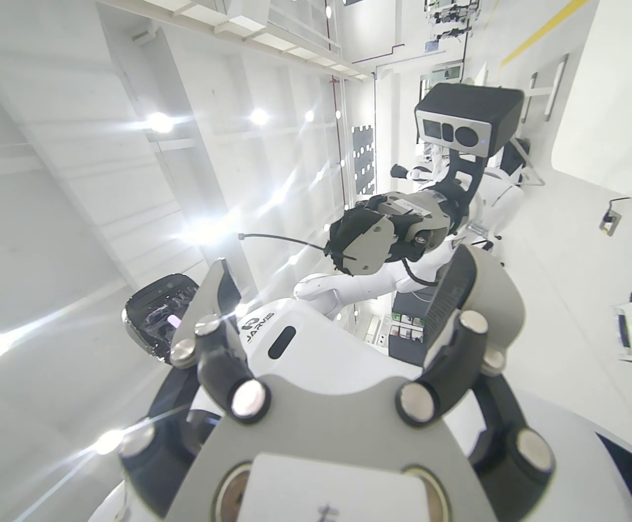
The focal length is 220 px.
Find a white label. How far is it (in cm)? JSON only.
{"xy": [286, 488], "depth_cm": 4.6}
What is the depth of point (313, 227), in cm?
766.2
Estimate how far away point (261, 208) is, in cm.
587.4
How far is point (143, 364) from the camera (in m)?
4.07
